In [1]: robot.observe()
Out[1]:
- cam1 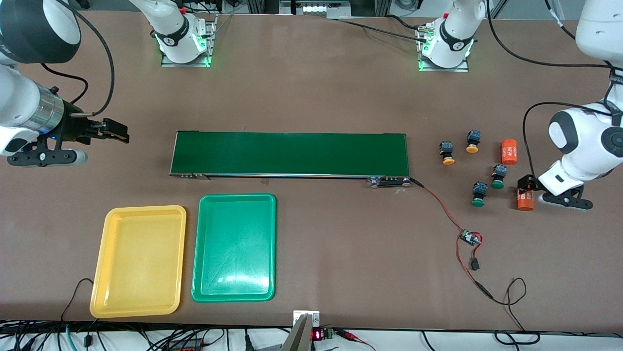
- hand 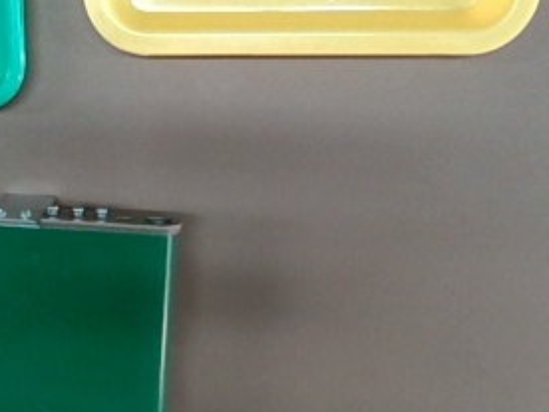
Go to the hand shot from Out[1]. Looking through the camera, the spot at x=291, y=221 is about 51.7 centimeters away.
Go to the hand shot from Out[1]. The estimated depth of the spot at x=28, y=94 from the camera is 48.2 centimeters.
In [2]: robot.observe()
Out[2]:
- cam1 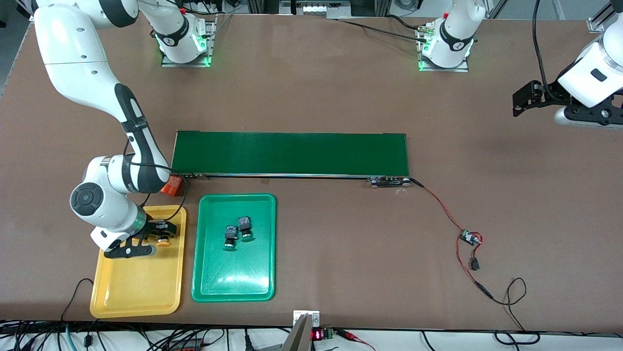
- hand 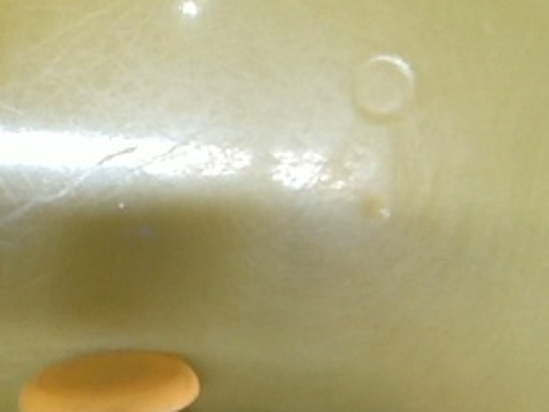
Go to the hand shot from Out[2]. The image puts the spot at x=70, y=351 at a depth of 18.0 centimeters.
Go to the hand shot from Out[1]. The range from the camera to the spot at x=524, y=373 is 55.8 centimeters.
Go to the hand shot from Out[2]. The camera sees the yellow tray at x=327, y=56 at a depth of 18.9 centimeters.
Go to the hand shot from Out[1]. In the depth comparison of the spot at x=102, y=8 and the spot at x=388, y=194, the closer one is the spot at x=102, y=8.
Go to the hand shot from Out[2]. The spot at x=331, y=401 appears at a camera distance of 18.9 centimeters.
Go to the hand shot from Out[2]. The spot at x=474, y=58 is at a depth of 19.5 centimeters.
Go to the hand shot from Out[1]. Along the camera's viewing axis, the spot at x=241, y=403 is 54.6 centimeters out.
